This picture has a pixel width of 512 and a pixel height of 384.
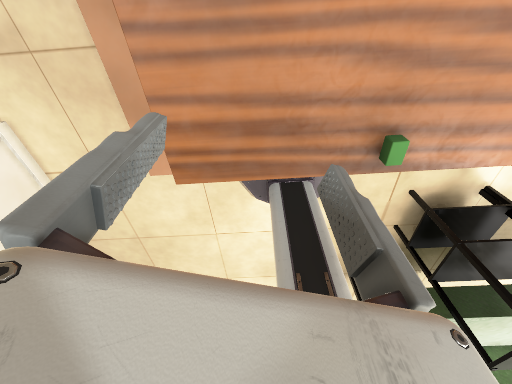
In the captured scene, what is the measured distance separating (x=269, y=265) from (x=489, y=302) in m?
1.373

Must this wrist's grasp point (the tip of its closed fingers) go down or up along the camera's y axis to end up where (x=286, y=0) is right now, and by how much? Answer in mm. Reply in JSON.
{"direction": "up", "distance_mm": 212}

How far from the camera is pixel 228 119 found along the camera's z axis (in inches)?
14.33

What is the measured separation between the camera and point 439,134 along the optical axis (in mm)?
381

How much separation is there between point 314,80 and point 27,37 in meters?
1.297

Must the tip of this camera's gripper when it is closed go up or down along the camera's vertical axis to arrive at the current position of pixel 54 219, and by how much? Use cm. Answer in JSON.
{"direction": "down", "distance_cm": 3.0}

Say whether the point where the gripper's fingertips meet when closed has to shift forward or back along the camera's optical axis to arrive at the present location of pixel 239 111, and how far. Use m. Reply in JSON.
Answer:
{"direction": "forward", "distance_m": 0.212}

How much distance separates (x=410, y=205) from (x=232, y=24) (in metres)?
1.660

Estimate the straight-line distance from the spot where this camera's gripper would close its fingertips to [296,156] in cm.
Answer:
27.6

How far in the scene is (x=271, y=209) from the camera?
0.930 metres

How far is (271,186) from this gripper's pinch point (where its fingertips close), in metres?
0.896

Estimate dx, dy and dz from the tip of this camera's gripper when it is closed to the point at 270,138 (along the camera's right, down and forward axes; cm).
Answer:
(2.9, -6.9, 24.0)

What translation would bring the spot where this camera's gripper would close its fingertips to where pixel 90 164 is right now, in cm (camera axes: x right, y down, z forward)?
(-5.4, 1.3, -6.6)

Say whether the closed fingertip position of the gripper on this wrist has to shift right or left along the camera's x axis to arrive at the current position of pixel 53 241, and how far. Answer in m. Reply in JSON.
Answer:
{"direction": "left", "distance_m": 0.049}

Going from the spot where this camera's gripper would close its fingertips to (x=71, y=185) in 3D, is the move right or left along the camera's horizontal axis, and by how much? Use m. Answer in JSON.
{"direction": "left", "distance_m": 0.053}

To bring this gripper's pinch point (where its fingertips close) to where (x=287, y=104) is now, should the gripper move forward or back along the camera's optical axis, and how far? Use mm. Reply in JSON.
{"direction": "forward", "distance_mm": 206}

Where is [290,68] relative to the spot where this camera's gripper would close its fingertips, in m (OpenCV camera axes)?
(0.053, -0.153, 0.175)

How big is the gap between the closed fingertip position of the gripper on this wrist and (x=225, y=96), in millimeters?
237

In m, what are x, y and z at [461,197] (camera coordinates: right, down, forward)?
(1.352, 0.036, 1.475)

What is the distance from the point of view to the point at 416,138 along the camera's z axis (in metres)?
0.386
